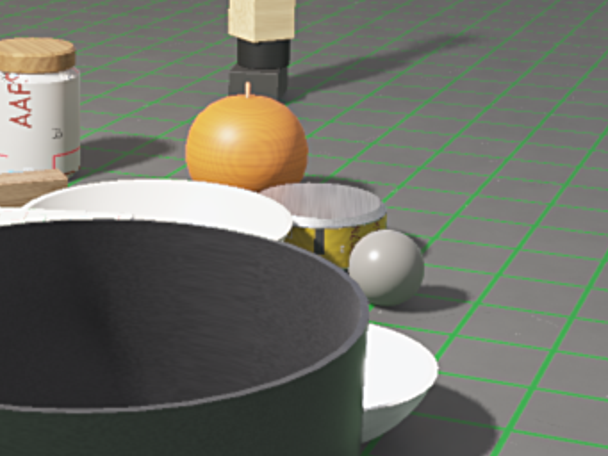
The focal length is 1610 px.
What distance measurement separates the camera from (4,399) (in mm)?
686

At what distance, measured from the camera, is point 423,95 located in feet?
4.726

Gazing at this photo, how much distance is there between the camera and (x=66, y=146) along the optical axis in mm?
1133

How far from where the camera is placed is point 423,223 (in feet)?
3.521

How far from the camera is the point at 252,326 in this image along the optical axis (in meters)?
0.673

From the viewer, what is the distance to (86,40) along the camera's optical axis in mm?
1649

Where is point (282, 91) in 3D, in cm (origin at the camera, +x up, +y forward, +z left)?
(12.0, 141.3, 1.9)

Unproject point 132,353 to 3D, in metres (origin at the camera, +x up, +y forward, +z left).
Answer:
(-0.054, 0.694, 0.074)

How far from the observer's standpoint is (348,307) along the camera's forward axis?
0.614m

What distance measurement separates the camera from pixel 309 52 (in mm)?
1614

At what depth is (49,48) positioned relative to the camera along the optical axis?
3.677 feet
